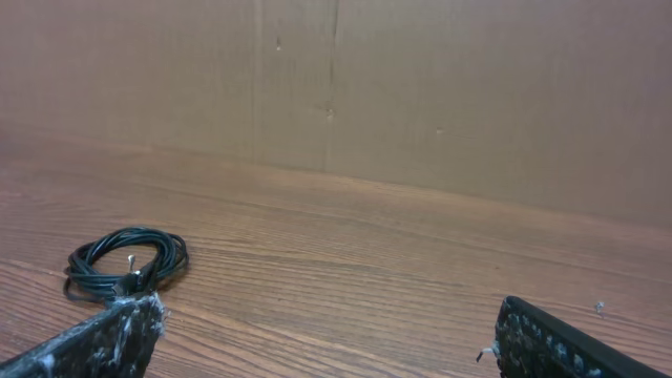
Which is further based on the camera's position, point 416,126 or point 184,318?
point 416,126

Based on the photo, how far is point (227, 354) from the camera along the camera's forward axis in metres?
0.289

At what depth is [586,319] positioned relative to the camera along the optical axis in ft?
1.153

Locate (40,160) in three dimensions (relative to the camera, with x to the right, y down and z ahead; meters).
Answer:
(-0.545, -0.051, 0.629)

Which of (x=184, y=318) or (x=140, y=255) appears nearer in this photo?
(x=184, y=318)

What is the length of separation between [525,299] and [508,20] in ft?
1.302

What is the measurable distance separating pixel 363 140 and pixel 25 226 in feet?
1.660

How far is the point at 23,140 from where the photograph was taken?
0.719 m

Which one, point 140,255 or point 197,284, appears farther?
point 140,255

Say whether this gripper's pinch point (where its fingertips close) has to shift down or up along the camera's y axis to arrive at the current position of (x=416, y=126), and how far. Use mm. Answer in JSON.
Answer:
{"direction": "up", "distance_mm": 140}

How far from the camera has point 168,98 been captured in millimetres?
674

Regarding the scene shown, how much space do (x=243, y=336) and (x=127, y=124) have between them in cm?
60.7

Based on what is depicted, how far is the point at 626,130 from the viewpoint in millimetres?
520

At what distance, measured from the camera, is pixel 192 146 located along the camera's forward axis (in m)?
0.703

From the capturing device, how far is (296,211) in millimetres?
519

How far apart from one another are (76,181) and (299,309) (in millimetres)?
472

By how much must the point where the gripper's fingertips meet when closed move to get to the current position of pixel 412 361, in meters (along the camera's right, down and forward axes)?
(0.069, 0.116, 0.199)

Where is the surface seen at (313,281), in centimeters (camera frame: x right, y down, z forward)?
(-2.2, 10.5, 37.8)

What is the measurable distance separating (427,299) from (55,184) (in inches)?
23.40

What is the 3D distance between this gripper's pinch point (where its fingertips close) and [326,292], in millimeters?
280

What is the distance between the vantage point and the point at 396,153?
2.010ft

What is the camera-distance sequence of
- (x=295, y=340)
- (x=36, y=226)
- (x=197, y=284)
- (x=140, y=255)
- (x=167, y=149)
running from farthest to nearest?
(x=167, y=149) > (x=36, y=226) > (x=140, y=255) > (x=197, y=284) > (x=295, y=340)

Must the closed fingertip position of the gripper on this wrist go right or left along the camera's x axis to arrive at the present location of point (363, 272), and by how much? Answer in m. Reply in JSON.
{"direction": "right", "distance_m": 0.036}

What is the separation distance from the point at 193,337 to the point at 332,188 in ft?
1.149

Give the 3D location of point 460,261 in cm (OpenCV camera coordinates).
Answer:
(16.1, 9.4, 42.8)

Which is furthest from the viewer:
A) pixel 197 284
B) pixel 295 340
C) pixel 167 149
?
pixel 167 149

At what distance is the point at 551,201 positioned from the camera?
58.3cm
